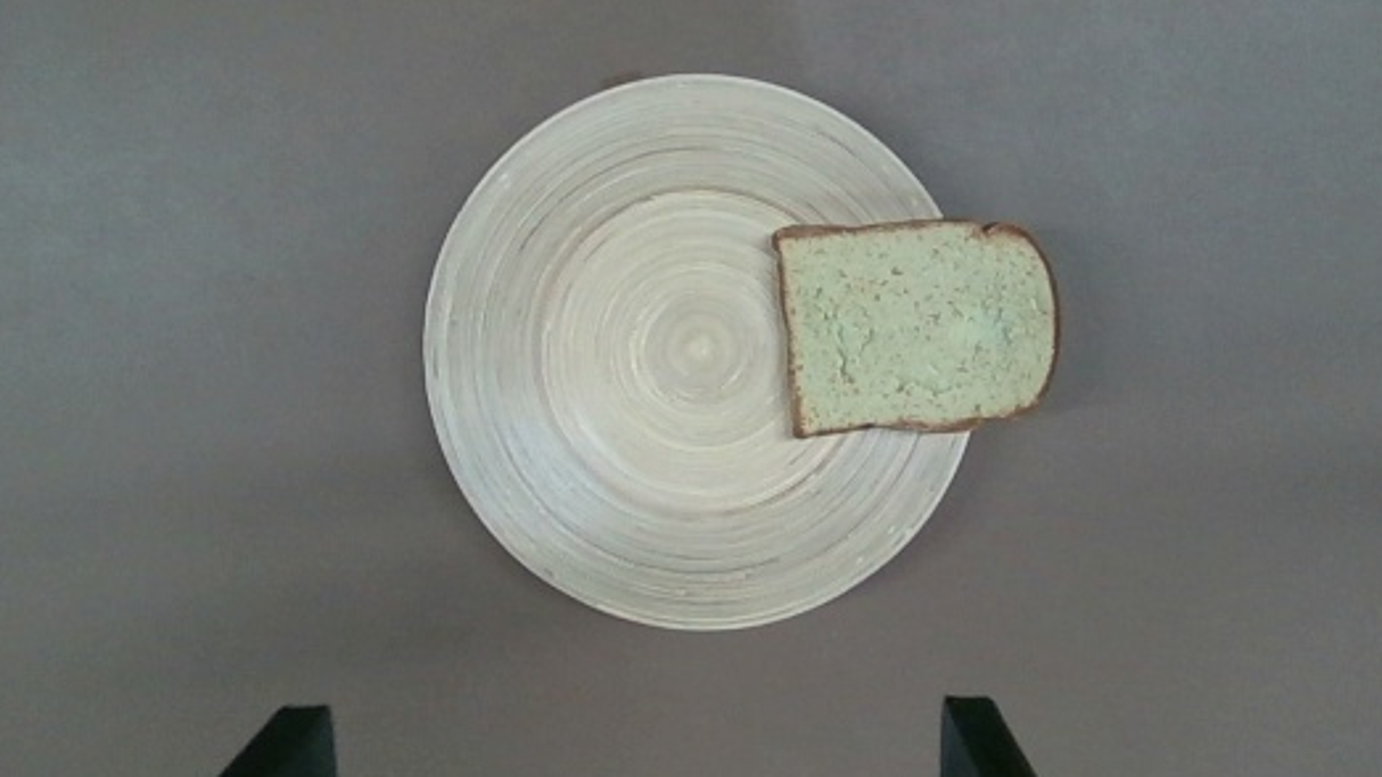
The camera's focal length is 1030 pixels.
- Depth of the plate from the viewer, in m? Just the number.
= 0.581
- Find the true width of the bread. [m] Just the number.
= 0.139
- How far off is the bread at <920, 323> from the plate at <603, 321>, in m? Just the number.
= 0.176
